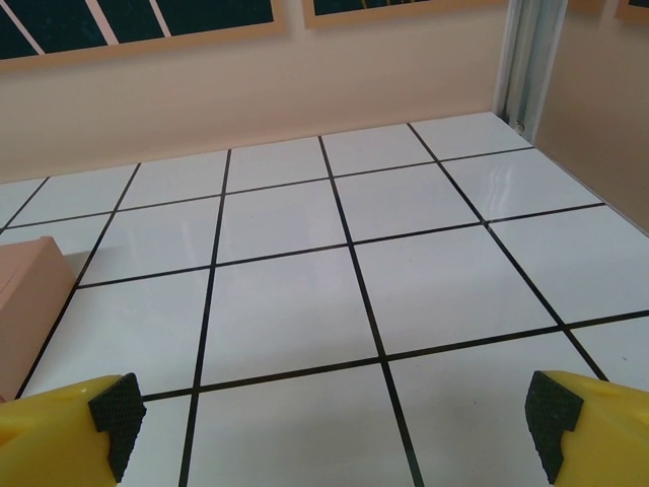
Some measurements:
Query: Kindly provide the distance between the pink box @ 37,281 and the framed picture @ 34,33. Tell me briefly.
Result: About 28.7 cm.
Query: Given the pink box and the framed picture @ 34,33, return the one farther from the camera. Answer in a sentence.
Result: The framed picture is further away.
